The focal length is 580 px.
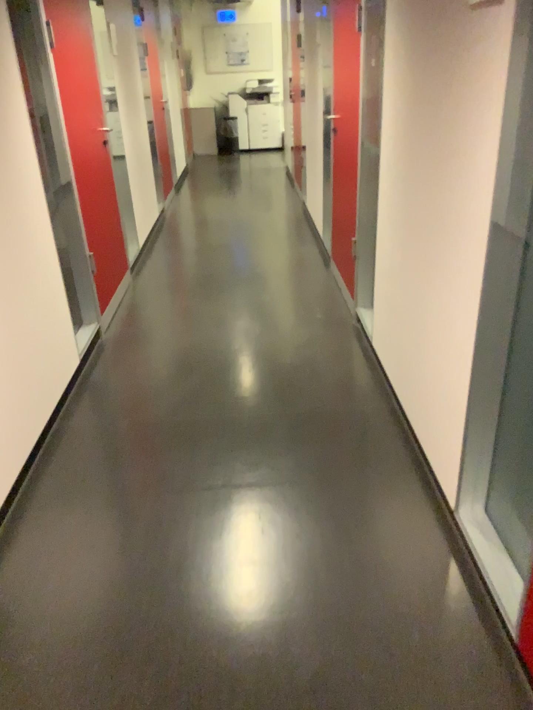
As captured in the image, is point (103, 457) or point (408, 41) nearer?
point (408, 41)

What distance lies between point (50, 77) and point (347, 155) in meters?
1.61

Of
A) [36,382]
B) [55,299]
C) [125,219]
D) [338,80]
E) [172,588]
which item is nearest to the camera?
[172,588]

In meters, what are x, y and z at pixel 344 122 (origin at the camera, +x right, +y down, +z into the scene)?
(0.46, -1.31, 3.38)

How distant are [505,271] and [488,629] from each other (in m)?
0.95

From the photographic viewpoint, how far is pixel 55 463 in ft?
7.59

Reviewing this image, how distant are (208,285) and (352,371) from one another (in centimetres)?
163

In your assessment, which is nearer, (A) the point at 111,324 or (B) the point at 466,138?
(B) the point at 466,138

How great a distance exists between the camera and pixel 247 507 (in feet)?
6.69

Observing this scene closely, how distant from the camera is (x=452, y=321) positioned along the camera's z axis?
1747 millimetres

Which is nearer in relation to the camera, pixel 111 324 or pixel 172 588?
pixel 172 588

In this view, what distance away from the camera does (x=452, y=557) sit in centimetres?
179

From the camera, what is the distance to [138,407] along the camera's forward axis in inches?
106

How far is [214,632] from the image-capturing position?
1.60 m

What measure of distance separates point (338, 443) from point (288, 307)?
1.52 m

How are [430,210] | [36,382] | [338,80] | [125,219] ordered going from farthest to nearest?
[125,219]
[338,80]
[36,382]
[430,210]

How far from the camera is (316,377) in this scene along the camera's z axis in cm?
289

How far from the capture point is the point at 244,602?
1686 mm

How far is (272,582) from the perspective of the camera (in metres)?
1.75

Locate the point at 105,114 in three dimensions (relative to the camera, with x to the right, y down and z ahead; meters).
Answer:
(-1.03, -1.51, 3.77)

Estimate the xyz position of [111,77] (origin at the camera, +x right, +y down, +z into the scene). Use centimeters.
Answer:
(-103, -180, 390)

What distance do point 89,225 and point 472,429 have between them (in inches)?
99.2

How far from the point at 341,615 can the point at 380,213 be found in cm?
180
